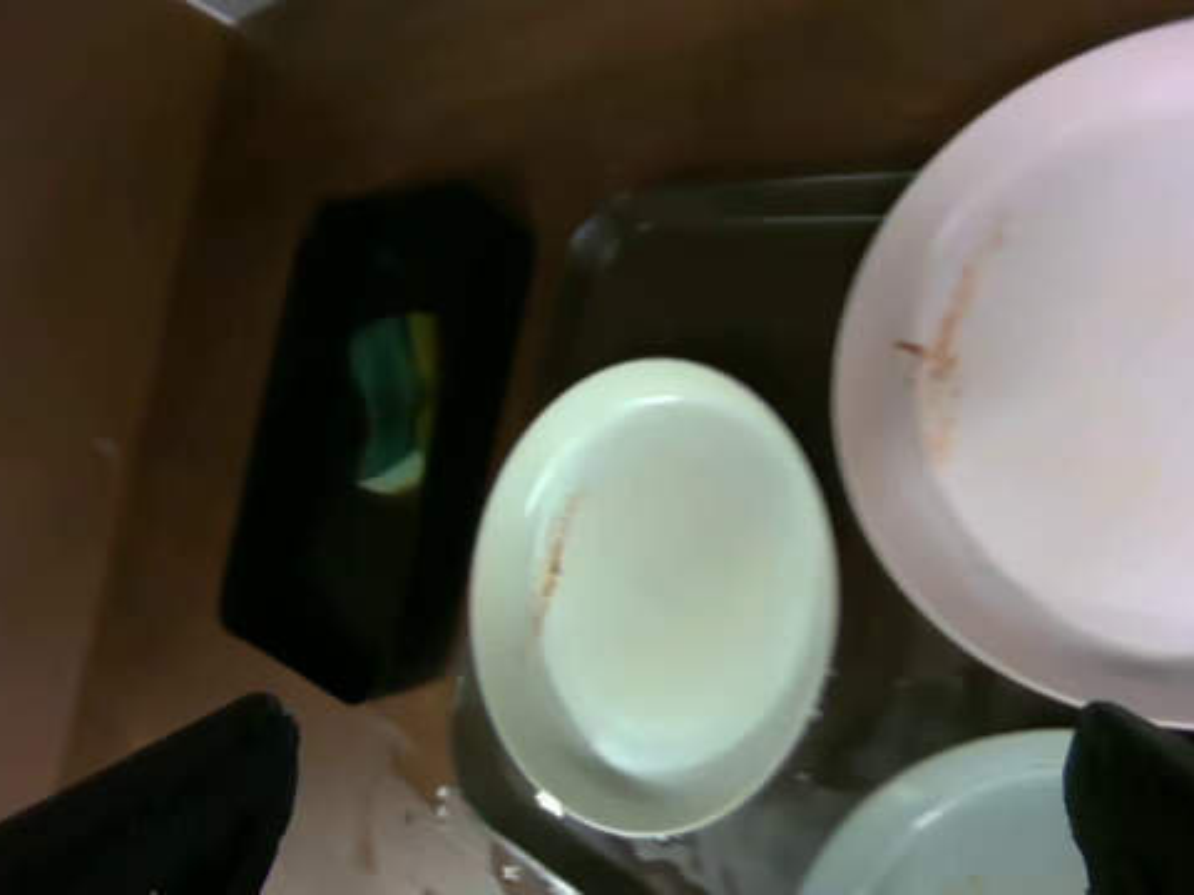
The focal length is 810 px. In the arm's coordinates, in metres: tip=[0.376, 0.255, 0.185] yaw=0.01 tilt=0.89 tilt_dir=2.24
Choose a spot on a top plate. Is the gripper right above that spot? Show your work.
Top plate: at (1157, 364)
Where the gripper would land: (1050, 680)
Error right in the picture ≈ 0.036 m
Error up in the picture ≈ 0.092 m
Picture right, in the arm's axes = (cos(yaw), sin(yaw)) = (cos(0.01), sin(0.01)) = (1.000, 0.010)
Picture up, in the arm's axes = (-sin(yaw), cos(yaw)) = (-0.010, 1.000)
Move = error right × picture right + error up × picture up = 0.036 × (1.000, 0.010) + 0.092 × (-0.010, 1.000) = (0.035, 0.092) m
Goal = tip + move = (0.376, 0.255) + (0.035, 0.092) = (0.411, 0.347) m
Length of the move = √(0.035² + 0.092²) = 0.098 m
Lined up (within 0.02 m)? 0.098 ≥ 0.02, so no
